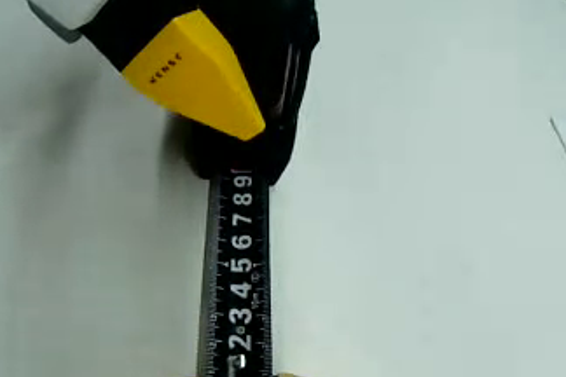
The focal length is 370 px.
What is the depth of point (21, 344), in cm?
12.6
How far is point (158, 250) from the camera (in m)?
0.152
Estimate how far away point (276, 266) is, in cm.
15.3
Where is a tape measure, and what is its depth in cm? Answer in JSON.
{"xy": [234, 370], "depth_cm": 11.4}
